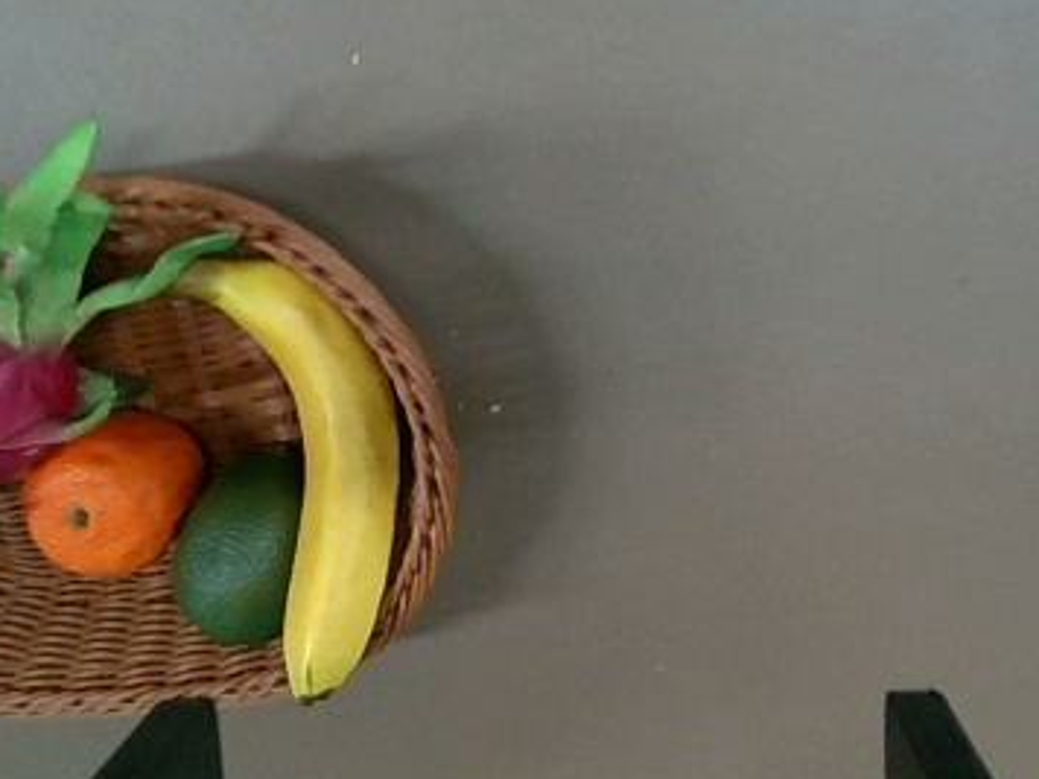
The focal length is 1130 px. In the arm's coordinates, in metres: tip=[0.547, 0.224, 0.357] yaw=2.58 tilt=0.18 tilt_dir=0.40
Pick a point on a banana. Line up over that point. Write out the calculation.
Banana: at (334, 371)
Spot straight below the gripper: (677, 231)
Error right in the image ≈ -0.142 m
Error up in the image ≈ -0.050 m
Image right, in the arm's axes = (cos(yaw), sin(yaw)) = (cos(2.58), sin(2.58)) = (-0.846, 0.533)
Image up, in the arm's axes = (-sin(yaw), cos(yaw)) = (-0.533, -0.846)
Move = error right × image right + error up × image up = -0.142 × (-0.846, 0.533) + (-0.050) × (-0.533, -0.846) = (0.147, -0.033) m
New position = tip + move = (0.547, 0.224) + (0.147, -0.033) = (0.694, 0.191) m
Distance to move = √(0.147² + (-0.033)²) = 0.151 m
Lined up to begin with (within 0.02 m)? 0.151 ≥ 0.02, so no
